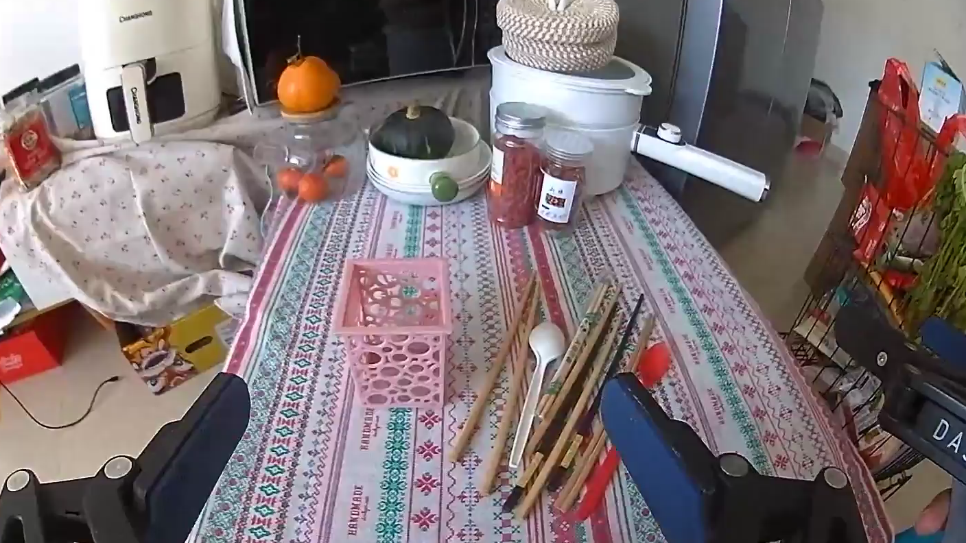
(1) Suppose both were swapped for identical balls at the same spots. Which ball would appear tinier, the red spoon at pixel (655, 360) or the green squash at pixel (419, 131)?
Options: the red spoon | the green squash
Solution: the green squash
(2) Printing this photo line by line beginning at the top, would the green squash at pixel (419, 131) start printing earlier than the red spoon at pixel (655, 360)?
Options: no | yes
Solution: yes
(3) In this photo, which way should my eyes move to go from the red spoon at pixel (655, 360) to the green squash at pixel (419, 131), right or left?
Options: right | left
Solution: left
